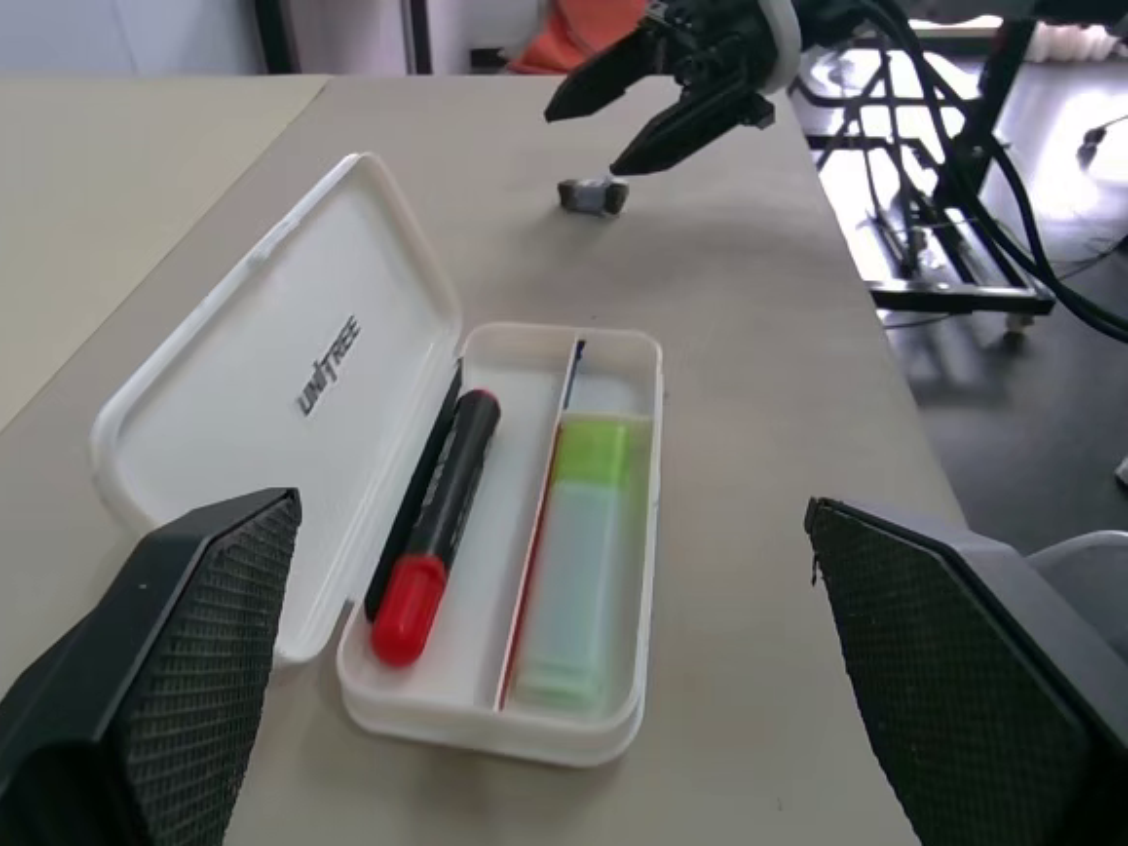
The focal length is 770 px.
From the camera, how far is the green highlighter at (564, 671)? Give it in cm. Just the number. 22.8
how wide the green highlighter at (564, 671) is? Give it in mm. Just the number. 29
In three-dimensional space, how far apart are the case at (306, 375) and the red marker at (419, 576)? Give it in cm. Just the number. 7.3
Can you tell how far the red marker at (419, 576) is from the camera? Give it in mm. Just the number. 243
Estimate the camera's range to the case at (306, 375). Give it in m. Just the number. 0.245
